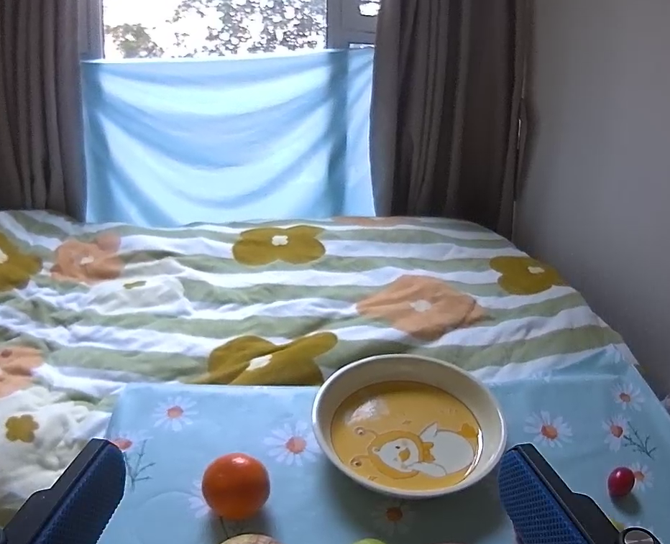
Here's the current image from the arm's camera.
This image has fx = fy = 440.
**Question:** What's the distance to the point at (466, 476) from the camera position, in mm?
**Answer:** Somewhere near 383 mm.

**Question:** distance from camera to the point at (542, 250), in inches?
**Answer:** Close to 57.0 in.

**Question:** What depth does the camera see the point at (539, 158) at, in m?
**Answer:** Roughly 1.416 m from the viewpoint.

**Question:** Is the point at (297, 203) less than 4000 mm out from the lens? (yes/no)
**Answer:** yes

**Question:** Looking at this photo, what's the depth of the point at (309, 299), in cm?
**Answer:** About 104.2 cm.

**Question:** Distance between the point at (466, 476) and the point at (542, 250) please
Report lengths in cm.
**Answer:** That's roughly 125.5 cm.

